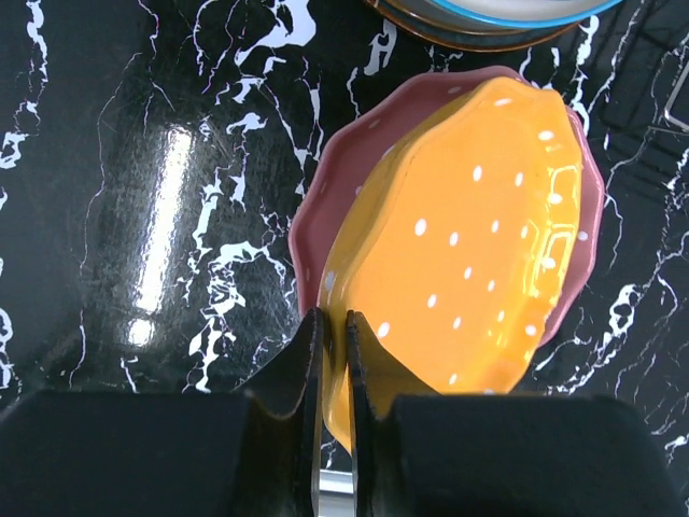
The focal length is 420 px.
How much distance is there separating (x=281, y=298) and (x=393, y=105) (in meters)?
0.138

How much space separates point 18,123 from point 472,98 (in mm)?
231

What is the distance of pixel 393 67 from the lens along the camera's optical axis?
0.246 metres

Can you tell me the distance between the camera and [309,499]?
0.262ft

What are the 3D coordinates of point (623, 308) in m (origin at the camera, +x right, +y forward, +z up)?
(0.218, 0.326, -0.036)

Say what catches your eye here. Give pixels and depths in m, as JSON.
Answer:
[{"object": "pink plate", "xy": [323, 205], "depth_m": 0.218}]

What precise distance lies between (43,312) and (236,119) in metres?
0.165

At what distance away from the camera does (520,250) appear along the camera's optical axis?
0.774 feet

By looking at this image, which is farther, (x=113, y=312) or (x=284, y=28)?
(x=113, y=312)

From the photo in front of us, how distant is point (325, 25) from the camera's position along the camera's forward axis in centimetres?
23.3

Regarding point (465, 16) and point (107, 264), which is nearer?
point (465, 16)

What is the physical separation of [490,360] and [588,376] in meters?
0.143

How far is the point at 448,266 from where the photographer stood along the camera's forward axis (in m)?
0.199

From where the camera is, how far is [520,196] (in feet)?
0.713

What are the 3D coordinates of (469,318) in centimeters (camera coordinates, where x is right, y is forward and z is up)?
(6.8, 23.0, -3.1)

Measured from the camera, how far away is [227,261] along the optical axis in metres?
0.261

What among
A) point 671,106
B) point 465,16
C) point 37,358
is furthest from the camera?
point 671,106

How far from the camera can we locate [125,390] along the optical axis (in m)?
0.273
